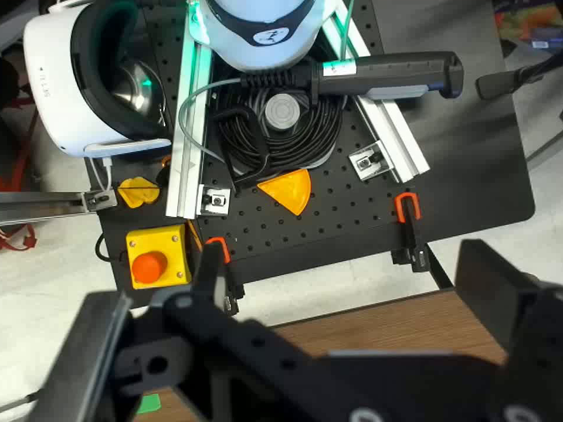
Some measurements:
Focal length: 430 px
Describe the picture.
Black gripper parts frame a view down onto a dark perforated table holding a white headset, metal rails, cables, a black-handled device and a yellow box with a round button, with a light floor and a wooden surface below.

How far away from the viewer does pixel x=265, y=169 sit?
0.563 m

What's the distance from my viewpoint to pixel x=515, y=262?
1.245 m

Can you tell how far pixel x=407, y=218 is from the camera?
0.580 m

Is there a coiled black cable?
Yes, a black cable is coiled on the dark perforated surface.

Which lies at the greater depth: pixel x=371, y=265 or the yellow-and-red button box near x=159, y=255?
pixel x=371, y=265

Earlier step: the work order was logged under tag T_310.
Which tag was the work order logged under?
The work order was logged under tag T_310.

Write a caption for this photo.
A robot workstation seen from above, with a headset, metal rails and coiled cable.

